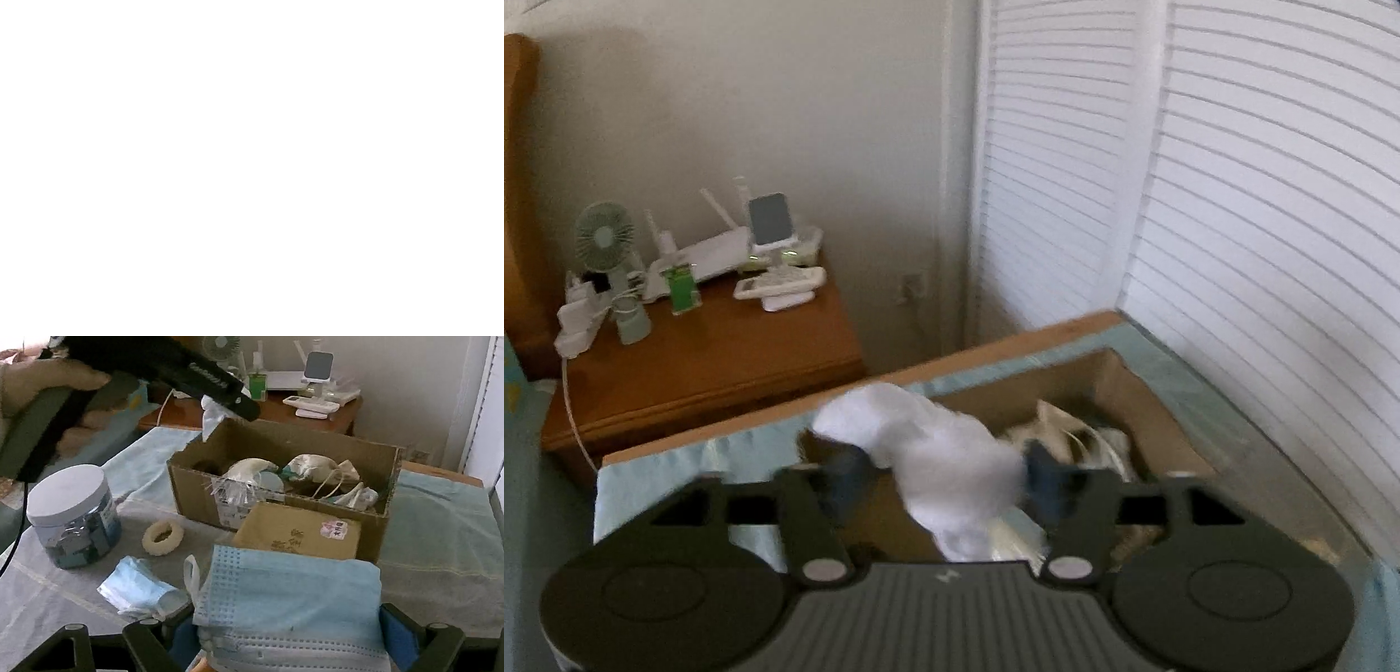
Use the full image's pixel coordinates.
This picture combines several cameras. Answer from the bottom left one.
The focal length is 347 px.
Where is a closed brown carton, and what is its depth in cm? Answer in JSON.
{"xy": [298, 531], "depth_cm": 26.7}
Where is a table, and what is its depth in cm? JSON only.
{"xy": [442, 575], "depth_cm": 31.0}
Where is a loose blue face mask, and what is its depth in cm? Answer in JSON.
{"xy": [140, 591], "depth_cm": 24.7}
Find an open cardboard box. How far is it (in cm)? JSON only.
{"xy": [368, 533], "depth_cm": 29.3}
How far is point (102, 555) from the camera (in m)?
0.320
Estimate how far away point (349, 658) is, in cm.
11.2
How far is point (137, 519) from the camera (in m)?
0.370
